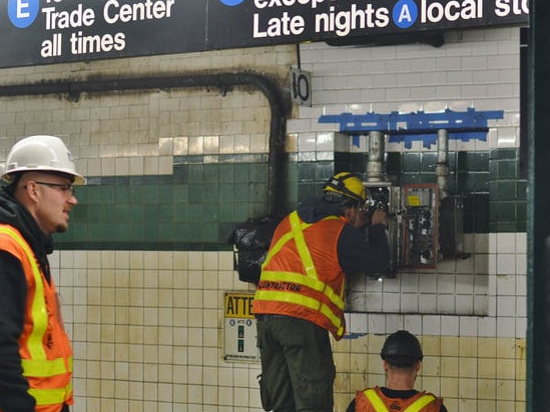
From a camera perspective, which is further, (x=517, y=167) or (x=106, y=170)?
(x=106, y=170)

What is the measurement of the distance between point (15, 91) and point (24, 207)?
11.6 ft

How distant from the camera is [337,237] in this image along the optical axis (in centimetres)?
691

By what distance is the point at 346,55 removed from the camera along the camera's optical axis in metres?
7.17

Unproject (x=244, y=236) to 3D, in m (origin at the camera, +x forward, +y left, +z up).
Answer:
(7.40, 0.19, -0.19)

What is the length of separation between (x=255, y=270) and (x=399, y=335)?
1330 mm

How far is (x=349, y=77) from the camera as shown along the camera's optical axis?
23.5ft

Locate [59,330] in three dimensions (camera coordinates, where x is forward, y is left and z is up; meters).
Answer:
(4.77, 0.89, -0.51)

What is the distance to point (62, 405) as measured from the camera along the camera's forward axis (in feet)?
15.7

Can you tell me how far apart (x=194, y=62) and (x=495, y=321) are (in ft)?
8.46

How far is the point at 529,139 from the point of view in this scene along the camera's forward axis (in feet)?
11.4

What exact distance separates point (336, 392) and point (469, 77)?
2060 millimetres

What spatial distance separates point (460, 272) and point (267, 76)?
68.8 inches

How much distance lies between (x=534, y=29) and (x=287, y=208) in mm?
3980

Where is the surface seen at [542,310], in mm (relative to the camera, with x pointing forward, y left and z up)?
(3455, -792, -310)

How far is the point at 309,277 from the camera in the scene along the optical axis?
6.87 metres

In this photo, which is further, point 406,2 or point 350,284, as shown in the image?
point 350,284

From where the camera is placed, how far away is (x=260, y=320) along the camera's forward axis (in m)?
7.03

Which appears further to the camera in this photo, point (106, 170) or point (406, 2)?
point (106, 170)

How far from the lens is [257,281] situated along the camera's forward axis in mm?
7332

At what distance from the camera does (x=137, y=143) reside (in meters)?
7.85
